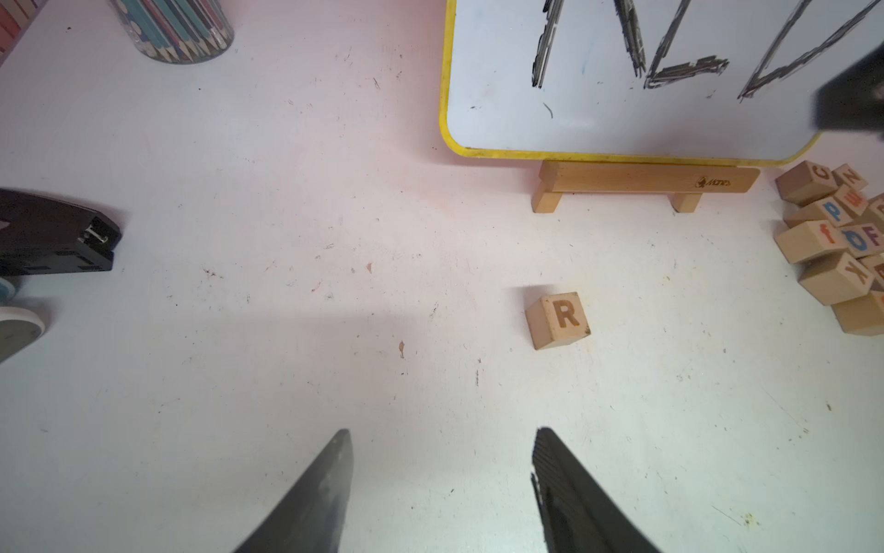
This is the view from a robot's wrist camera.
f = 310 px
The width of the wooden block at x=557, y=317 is 38 mm.
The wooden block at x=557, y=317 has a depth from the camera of 208 mm.
